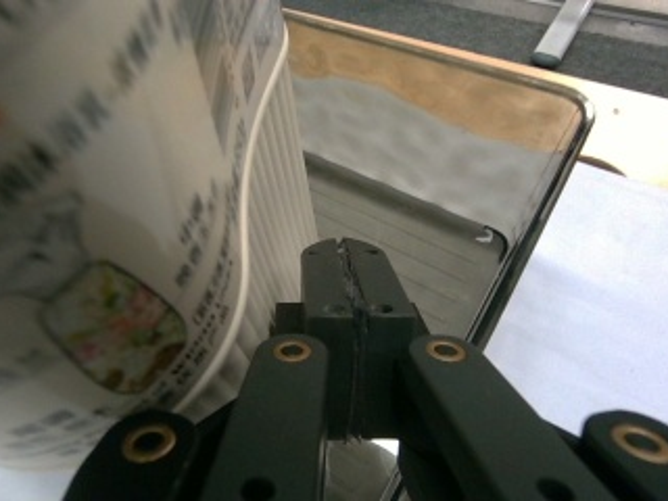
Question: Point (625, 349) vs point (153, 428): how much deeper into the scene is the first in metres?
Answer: about 0.116 metres

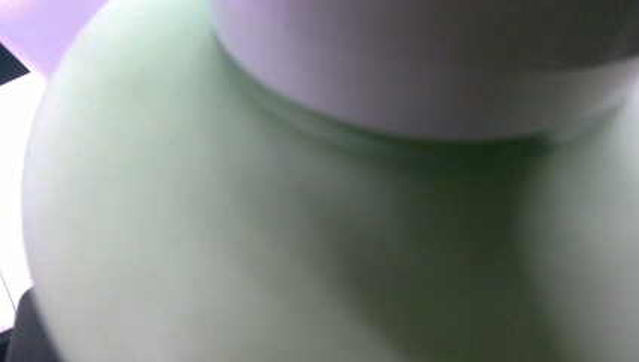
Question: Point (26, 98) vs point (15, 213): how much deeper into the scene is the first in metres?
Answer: about 0.063 metres

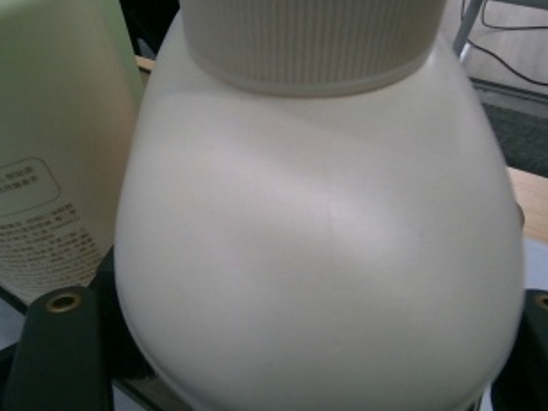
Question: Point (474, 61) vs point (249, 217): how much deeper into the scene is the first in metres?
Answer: about 1.468 metres

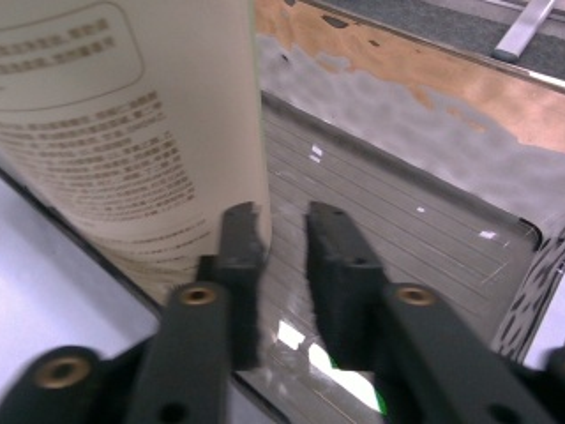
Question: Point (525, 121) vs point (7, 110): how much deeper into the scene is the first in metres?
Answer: about 0.086 metres

